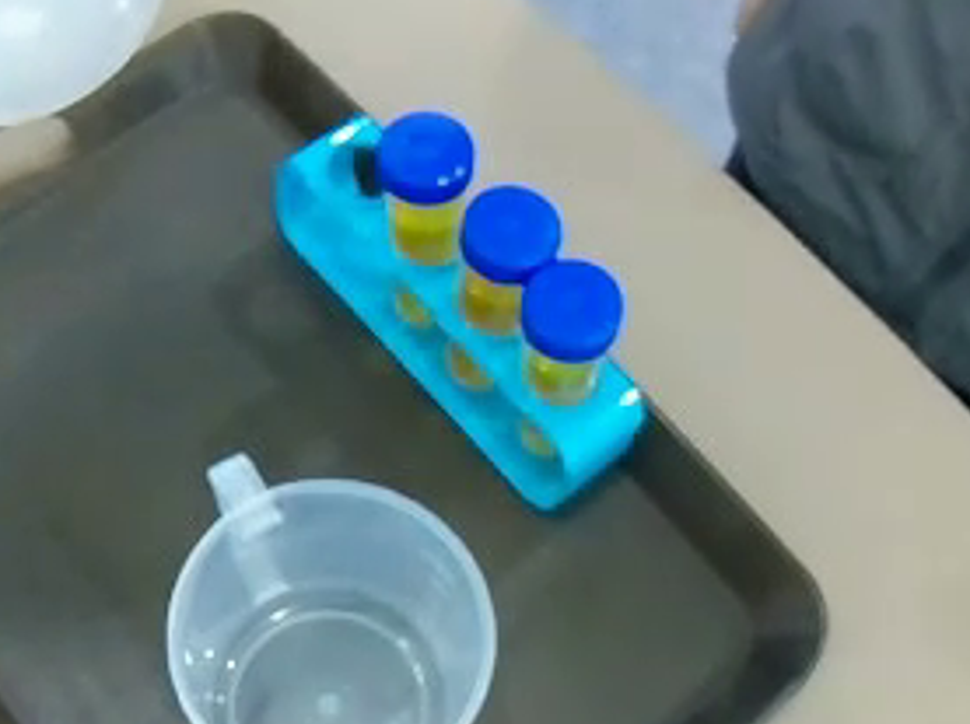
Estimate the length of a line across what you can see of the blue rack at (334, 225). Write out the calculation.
Actual size ≈ 17.6 cm
Edges: (294, 153), (608, 467)
Size in the image = √((608 - 294)² + (467 - 153)²) = 444 px
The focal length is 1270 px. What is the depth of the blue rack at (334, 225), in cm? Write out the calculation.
Distance from the camera = focal length · actual size / size in the image = 1270 · 17.6 / 444 = 50.3 cm
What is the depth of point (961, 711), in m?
0.48
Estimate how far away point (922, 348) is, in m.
0.63
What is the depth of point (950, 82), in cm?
51.9
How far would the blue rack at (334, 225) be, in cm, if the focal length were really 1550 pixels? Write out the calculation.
Distance from the camera = focal length · actual size / size in the image = 1550 · 17.6 / 444 = 61.4 cm
